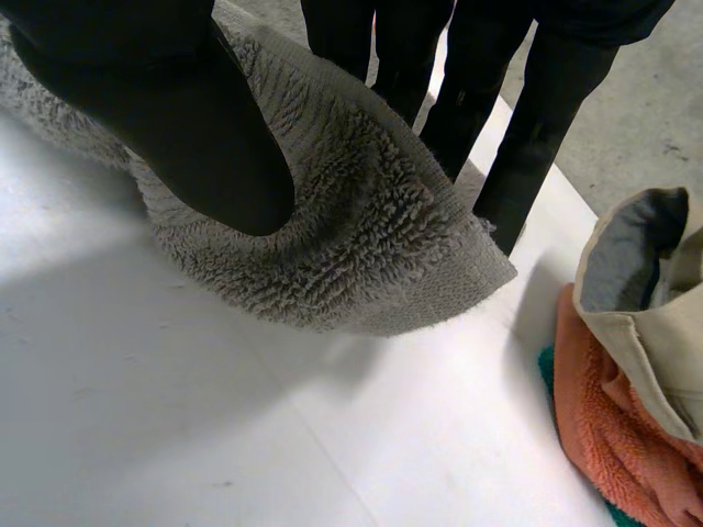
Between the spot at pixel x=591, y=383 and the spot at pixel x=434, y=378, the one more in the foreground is the spot at pixel x=434, y=378.
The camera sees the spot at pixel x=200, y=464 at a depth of 4.7 inches.
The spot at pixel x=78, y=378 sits 4.5 inches from the camera.
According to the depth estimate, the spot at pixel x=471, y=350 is 8.7 inches from the camera.
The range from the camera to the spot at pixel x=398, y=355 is 7.4 inches.
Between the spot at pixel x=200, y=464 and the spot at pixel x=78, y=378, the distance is 1.6 inches.
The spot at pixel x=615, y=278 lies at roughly 9.5 inches from the camera.
